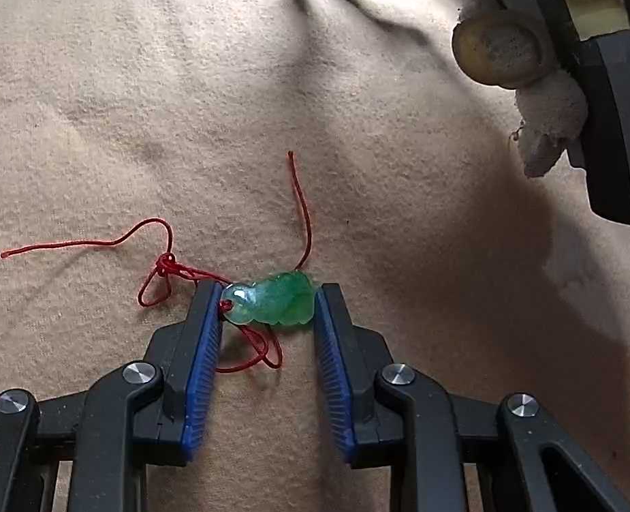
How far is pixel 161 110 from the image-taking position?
14.5 centimetres

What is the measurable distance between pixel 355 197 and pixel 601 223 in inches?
5.64

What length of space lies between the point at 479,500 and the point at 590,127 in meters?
0.125

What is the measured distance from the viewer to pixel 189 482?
0.331ft

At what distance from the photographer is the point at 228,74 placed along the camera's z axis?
16.0cm

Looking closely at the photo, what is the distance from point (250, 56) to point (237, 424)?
14.6 cm

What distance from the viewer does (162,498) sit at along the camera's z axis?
97mm

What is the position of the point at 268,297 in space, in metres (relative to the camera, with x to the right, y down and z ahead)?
(-0.014, 0.012, 0.122)

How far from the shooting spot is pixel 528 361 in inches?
5.62

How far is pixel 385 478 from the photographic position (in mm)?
115

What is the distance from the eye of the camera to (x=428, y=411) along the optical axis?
2.87 inches

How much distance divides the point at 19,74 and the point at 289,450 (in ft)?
0.585

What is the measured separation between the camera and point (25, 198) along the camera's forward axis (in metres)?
0.117

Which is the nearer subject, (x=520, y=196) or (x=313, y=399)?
(x=313, y=399)

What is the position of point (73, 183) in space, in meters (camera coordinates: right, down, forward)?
(-0.082, -0.023, 0.125)

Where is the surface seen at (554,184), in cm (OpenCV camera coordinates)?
(12.2, -3.1, 18.6)

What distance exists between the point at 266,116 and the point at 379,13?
0.365 ft

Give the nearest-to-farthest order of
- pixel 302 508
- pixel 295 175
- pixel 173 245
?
1. pixel 302 508
2. pixel 173 245
3. pixel 295 175

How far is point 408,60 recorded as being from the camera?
7.65 inches

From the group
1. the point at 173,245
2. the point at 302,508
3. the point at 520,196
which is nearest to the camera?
the point at 302,508

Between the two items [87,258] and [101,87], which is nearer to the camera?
[87,258]

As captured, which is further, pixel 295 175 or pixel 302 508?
pixel 295 175
